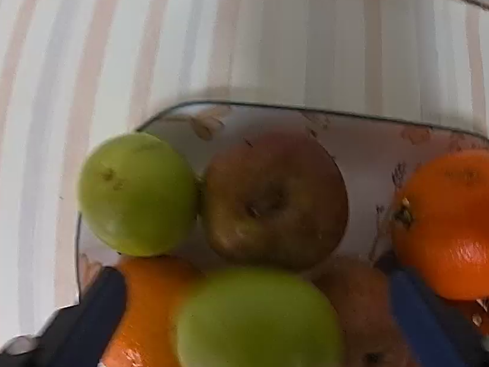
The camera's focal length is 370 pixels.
**Question:** If the picture were mirrored horizontally, on which side of the green fruit at pixel column 136, row 191 would the brownish apple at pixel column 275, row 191 show up, left or right?
A: right B: left
**Answer:** B

**Question:** Should a rope on the patterned oval plate at pixel column 374, row 153 be pulled rightwards to centre it in the frame?
A: no B: yes
**Answer:** A

**Question:** To start with the leftmost of the two items in the image, which should the arm pick up, the brownish apple or the green fruit at pixel column 136, row 191?
A: the brownish apple B: the green fruit
**Answer:** B

